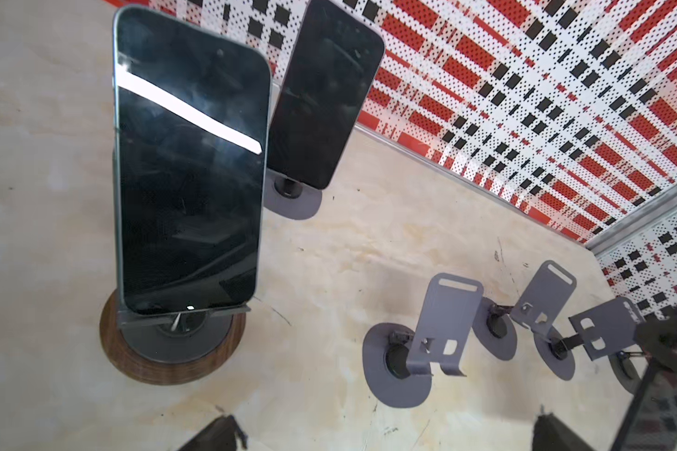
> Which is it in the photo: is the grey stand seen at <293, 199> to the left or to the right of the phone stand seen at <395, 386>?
left
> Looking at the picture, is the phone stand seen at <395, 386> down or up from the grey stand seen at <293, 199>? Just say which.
down
